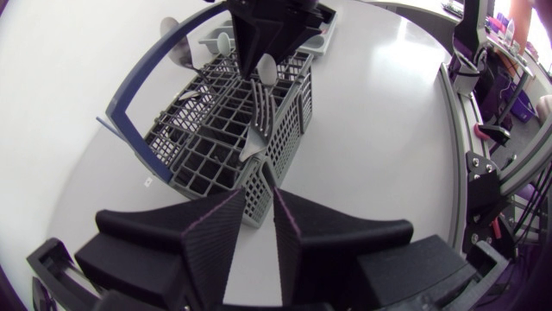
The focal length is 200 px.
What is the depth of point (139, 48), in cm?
52.7
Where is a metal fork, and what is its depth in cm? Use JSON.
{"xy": [261, 124], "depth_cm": 17.5}
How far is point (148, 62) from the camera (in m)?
0.112
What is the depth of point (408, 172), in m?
0.239
